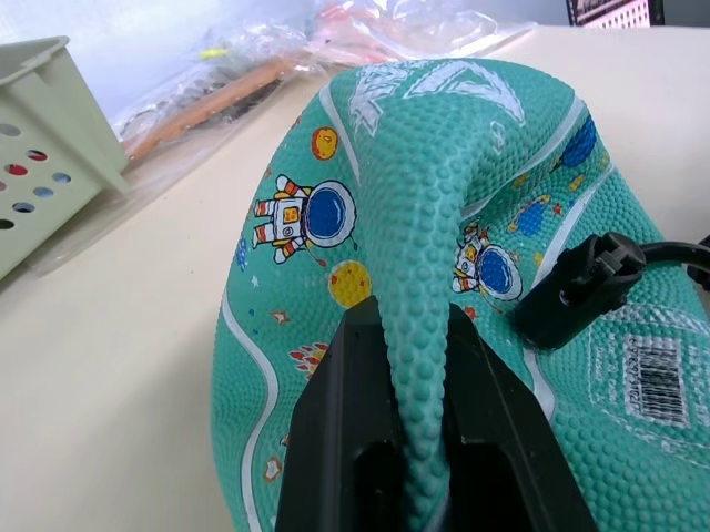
How far into the scene is the black fitting, counting from the camera in inches? Spell it out.
four inches
Could a parallel gripper set to 0.3 inches close around the black fitting? Answer yes or no.
no
